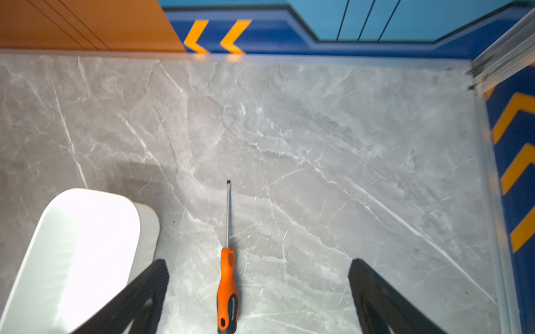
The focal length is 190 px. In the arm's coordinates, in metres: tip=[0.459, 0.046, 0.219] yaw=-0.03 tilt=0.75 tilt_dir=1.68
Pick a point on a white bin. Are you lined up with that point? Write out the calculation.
White bin: at (92, 246)
Going straight down, the gripper lands at: (277, 234)
Gap right in the image ≈ -0.316 m
Gap up in the image ≈ -0.018 m
Image right, in the arm's axes = (cos(yaw), sin(yaw)) = (cos(-0.03), sin(-0.03)) = (1.000, -0.030)
Image up, in the arm's axes = (-sin(yaw), cos(yaw)) = (0.030, 1.000)
Move = gap right × image right + gap up × image up = -0.316 × (1.000, -0.030) + (-0.018) × (0.030, 1.000) = (-0.317, -0.009) m
Goal = tip + move = (0.459, 0.046) + (-0.317, -0.009) = (0.142, 0.037) m
Length of the move = √((-0.317)² + (-0.009)²) = 0.317 m
Lined up (within 0.02 m)? 0.317 ≥ 0.02, so no
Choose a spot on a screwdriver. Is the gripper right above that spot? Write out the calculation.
Screwdriver: at (227, 290)
Going straight down, the gripper lands at: (277, 234)
Gap right in the image ≈ -0.069 m
Gap up in the image ≈ -0.065 m
Image right, in the arm's axes = (cos(yaw), sin(yaw)) = (cos(-0.03), sin(-0.03)) = (1.000, -0.030)
Image up, in the arm's axes = (-sin(yaw), cos(yaw)) = (0.030, 1.000)
Move = gap right × image right + gap up × image up = -0.069 × (1.000, -0.030) + (-0.065) × (0.030, 1.000) = (-0.071, -0.063) m
Goal = tip + move = (0.459, 0.046) + (-0.071, -0.063) = (0.388, -0.017) m
Length of the move = √((-0.071)² + (-0.063)²) = 0.095 m
Lined up (within 0.02 m)? 0.095 ≥ 0.02, so no
